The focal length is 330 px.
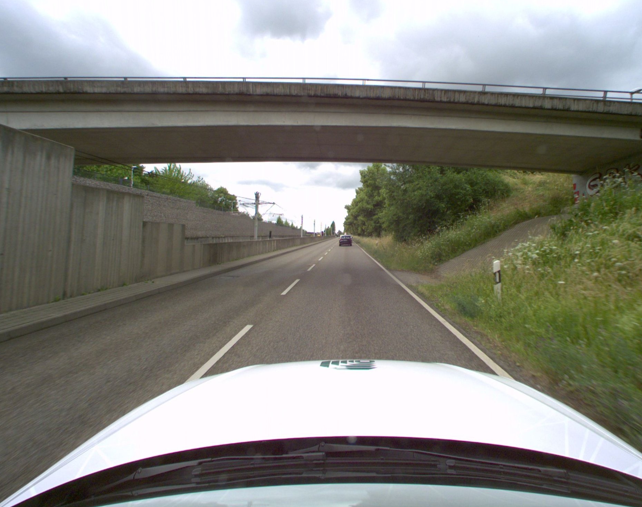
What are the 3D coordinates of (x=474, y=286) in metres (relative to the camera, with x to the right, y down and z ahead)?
(3.31, 0.69, 6.97)

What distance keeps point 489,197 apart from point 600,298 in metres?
15.8

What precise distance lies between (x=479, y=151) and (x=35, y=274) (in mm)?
13753

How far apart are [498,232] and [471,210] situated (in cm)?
649

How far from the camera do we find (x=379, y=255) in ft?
67.9

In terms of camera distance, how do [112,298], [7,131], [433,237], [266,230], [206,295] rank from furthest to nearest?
[266,230]
[433,237]
[206,295]
[112,298]
[7,131]

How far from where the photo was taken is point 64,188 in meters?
7.51

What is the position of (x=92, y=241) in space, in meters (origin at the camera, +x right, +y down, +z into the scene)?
(-5.41, -0.30, 8.40)

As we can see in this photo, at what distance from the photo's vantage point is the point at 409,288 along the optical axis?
30.6ft

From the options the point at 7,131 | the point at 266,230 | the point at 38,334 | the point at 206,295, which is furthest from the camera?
the point at 266,230

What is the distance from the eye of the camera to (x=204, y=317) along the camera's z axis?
649cm

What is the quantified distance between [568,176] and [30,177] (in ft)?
71.0

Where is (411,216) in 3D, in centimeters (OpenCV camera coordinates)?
(558, -222, 1992)

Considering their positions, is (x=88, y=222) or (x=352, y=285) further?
(x=352, y=285)

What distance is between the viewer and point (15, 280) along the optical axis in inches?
259

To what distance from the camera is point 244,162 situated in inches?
605

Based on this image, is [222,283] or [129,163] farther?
[129,163]

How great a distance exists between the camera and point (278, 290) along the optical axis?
952cm

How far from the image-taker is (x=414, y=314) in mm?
6482

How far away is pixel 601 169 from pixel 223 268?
1631 cm

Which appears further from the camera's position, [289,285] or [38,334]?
[289,285]

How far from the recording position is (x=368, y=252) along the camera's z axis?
92.9 feet

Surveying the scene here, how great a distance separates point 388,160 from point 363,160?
112 centimetres
